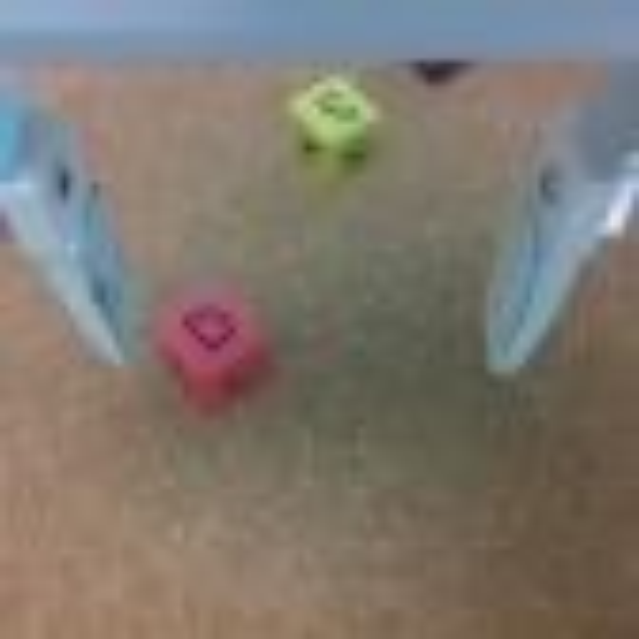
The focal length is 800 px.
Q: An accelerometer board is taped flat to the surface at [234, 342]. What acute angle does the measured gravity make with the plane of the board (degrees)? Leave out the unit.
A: 90
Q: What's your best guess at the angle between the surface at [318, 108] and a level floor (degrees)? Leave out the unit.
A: 4
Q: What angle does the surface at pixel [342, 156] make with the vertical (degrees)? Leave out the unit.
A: 0
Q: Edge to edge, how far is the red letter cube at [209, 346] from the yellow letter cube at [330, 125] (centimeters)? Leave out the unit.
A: 9.8
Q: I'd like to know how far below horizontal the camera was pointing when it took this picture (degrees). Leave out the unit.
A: 59
